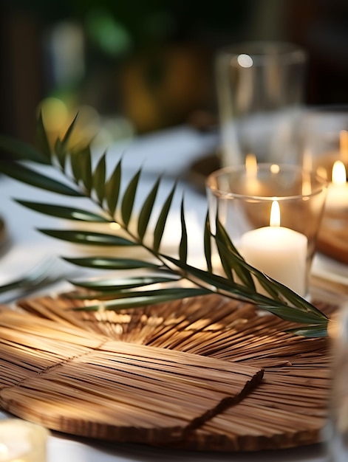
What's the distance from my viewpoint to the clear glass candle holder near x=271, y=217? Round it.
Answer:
Looks like 32 inches.
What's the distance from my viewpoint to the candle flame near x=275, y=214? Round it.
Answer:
Looks like 32 inches.
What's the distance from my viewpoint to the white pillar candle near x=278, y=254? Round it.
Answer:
Looks like 32 inches.
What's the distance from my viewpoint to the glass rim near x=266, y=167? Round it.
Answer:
Looks like 35 inches.
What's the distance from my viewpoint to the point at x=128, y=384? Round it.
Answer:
Looks like 28 inches.
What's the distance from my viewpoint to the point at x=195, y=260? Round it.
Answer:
Looks like 38 inches.
